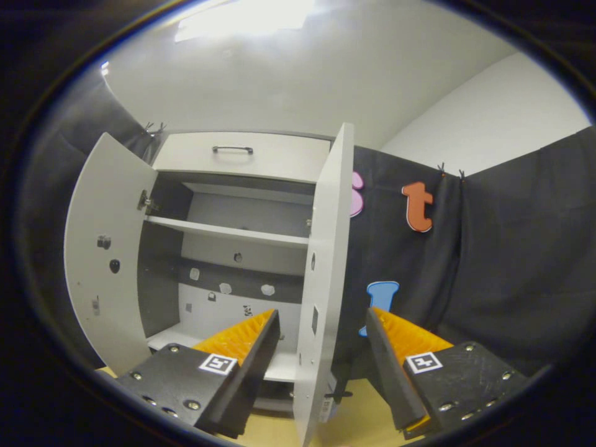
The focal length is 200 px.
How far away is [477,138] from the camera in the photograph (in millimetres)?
840

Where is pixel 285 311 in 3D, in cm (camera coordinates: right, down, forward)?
(-5.6, 37.3, 67.7)

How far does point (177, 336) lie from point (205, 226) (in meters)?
0.516

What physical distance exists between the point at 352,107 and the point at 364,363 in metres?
2.498

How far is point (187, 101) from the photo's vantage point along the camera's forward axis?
5.527 feet

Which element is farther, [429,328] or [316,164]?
[429,328]

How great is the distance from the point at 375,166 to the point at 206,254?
0.865 m

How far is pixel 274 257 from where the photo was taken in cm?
72.3

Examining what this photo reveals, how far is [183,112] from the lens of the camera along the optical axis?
1879 mm

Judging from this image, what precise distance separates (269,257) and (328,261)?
21.54 inches

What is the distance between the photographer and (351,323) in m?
0.706

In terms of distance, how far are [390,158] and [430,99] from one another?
4.823ft

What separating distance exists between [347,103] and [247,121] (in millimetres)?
1262

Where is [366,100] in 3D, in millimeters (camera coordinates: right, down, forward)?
(674, -1493, 1651)

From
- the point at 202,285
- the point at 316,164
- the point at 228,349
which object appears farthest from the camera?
the point at 202,285

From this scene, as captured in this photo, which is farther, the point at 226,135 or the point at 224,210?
the point at 224,210

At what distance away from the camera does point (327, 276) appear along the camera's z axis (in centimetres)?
19.5

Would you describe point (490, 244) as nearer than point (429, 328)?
Yes

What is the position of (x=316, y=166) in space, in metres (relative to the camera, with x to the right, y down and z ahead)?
(0.045, -0.164, 0.481)

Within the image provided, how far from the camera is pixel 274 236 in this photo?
0.453 meters

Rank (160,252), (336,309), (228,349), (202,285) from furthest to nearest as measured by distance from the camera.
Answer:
(202,285) → (160,252) → (336,309) → (228,349)

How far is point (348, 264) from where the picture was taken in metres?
0.740

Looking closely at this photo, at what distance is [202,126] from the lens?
223.2cm
